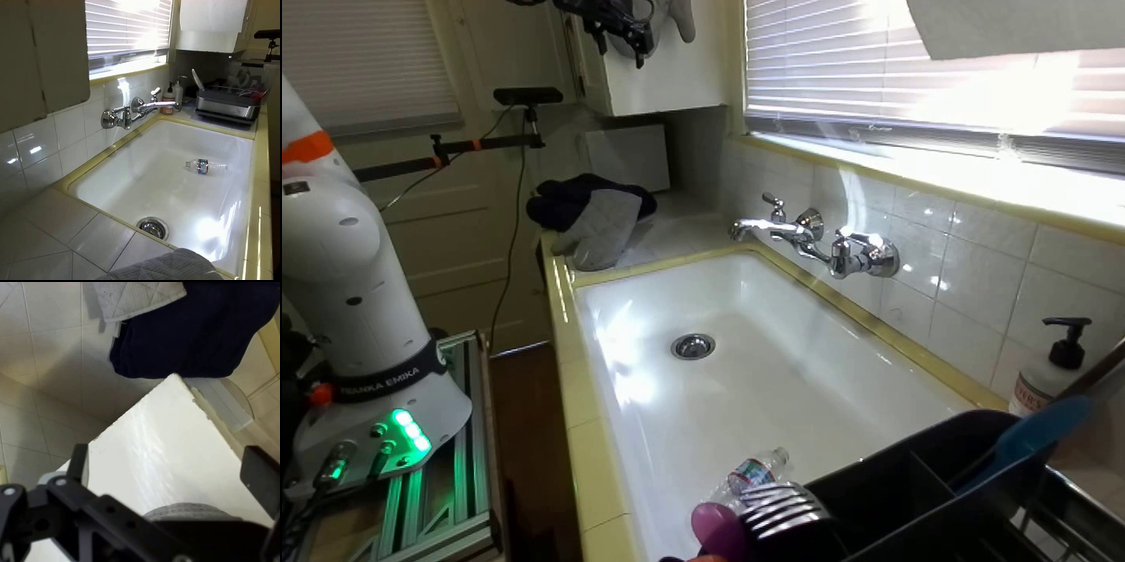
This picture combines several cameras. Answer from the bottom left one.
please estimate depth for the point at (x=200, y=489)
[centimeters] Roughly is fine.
25cm.
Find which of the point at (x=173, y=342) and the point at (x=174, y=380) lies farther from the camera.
The point at (x=173, y=342).
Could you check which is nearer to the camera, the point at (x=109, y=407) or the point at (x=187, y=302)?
The point at (x=187, y=302).
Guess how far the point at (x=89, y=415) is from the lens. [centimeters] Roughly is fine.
83cm.
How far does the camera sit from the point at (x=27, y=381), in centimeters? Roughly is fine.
65cm.
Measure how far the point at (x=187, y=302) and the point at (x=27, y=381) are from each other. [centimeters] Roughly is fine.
39cm.
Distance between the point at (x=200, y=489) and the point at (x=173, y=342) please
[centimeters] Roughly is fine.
42cm.
